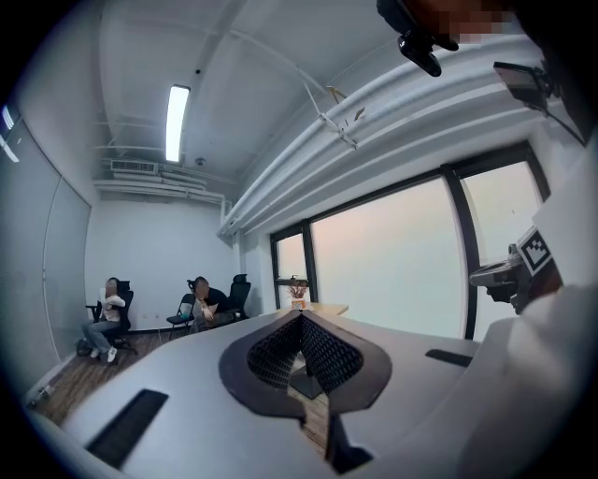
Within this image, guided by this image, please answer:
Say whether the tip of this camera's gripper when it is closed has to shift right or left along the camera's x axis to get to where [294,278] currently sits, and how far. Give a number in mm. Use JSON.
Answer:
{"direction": "left", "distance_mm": 80}

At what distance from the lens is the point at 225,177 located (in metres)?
2.812

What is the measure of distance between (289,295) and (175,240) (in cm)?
251.4

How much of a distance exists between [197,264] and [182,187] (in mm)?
1565

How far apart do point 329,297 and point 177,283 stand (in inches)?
111.27

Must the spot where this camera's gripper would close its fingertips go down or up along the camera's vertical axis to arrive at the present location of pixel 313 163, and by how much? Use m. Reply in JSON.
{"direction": "up", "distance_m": 0.717}

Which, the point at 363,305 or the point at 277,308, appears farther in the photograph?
the point at 277,308

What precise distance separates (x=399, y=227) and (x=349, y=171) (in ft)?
2.292

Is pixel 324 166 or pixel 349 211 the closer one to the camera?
pixel 324 166

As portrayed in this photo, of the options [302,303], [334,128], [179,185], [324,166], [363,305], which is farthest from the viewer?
[179,185]

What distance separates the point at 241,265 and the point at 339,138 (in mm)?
2876

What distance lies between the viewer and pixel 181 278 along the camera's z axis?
2.286m

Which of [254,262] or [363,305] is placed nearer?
[363,305]

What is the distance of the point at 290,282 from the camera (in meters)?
2.220

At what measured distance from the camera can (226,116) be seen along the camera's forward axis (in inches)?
59.04

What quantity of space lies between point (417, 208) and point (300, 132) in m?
1.601

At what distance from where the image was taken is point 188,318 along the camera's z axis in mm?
1844

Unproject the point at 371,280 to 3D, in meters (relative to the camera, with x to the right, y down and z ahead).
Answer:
(0.754, 0.412, 1.359)

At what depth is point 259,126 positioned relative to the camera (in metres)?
1.798

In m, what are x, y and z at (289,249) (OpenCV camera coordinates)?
(-0.167, 0.139, 2.308)

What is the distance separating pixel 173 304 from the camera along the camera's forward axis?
2067mm

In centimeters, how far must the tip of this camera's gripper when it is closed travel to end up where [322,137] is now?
106.2

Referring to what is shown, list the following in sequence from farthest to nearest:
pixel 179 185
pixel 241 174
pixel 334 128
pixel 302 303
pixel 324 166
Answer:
pixel 241 174, pixel 179 185, pixel 324 166, pixel 302 303, pixel 334 128

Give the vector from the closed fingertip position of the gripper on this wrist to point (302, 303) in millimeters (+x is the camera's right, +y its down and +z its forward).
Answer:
(14, 421, 906)

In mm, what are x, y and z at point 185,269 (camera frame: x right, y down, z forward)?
(-2288, 584, 2366)

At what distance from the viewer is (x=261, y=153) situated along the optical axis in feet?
7.285

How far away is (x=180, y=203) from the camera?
249.9 cm
